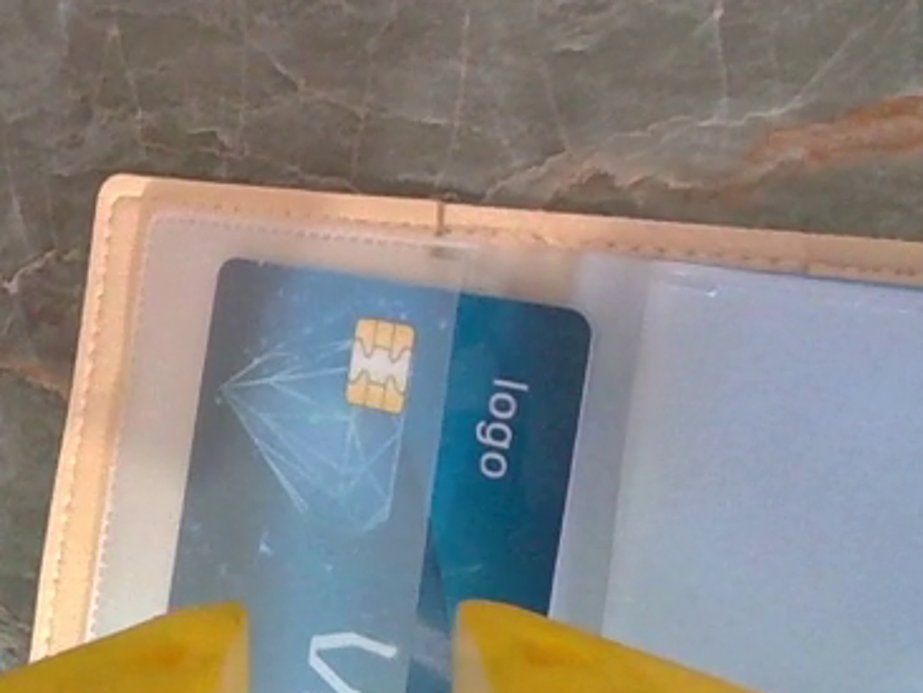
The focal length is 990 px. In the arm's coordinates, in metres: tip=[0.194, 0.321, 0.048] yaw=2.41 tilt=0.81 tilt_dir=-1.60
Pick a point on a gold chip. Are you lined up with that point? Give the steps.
Gold chip: pixel (379, 366)
Going straight down, the gripper lands at: (480, 603)
Error right in the image ≈ -0.015 m
Error up in the image ≈ 0.028 m
Image right, in the arm's axes = (cos(yaw), sin(yaw)) = (cos(2.41), sin(2.41)) = (-0.744, 0.668)
Image up, in the arm's axes = (-sin(yaw), cos(yaw)) = (-0.668, -0.744)
Move = error right · image right + error up · image up = -0.015 · (-0.744, 0.668) + 0.028 · (-0.668, -0.744) = (-0.008, -0.031) m
New position = tip + move = (0.194, 0.321) + (-0.008, -0.031) = (0.186, 0.290) m
Distance to move = √((-0.008)² + (-0.031)²) = 0.032 m
Lined up (within 0.02 m)? 0.032 ≥ 0.02, so no
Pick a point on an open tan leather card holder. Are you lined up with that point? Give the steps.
Open tan leather card holder: pixel (81, 442)
Going straight down, the gripper lands at: (480, 603)
Error right in the image ≈ -0.073 m
Error up in the image ≈ 0.018 m
Image right, in the arm's axes = (cos(yaw), sin(yaw)) = (cos(2.41), sin(2.41)) = (-0.744, 0.668)
Image up, in the arm's axes = (-sin(yaw), cos(yaw)) = (-0.668, -0.744)
Move = error right · image right + error up · image up = -0.073 · (-0.744, 0.668) + 0.018 · (-0.668, -0.744) = (0.042, -0.062) m
New position = tip + move = (0.194, 0.321) + (0.042, -0.062) = (0.236, 0.259) m
Distance to move = √(0.042² + (-0.062)²) = 0.075 m
Lined up (within 0.02 m)? 0.075 ≥ 0.02, so no
